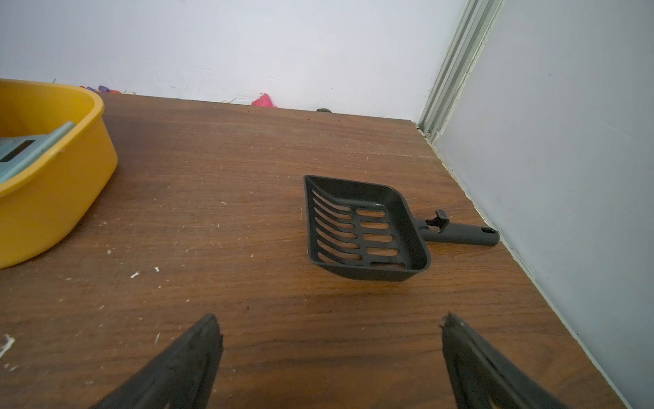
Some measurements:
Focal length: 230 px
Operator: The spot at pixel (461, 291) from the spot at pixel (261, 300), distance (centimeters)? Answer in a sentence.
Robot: Measured in 3D, the distance from the spot at pixel (461, 291) to the spot at pixel (261, 300) is 18.1 cm.
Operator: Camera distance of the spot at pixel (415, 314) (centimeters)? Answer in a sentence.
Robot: In camera coordinates, the spot at pixel (415, 314) has a depth of 19.3 cm.
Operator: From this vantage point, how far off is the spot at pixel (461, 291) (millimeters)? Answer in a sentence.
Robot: The spot at pixel (461, 291) is at a depth of 215 mm.
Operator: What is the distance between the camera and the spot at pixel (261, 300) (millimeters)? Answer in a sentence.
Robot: The spot at pixel (261, 300) has a depth from the camera of 181 mm.
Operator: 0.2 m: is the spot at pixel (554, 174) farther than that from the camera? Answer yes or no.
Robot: Yes
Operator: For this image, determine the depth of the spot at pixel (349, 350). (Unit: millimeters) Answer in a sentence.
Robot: The spot at pixel (349, 350) lies at roughly 167 mm from the camera.
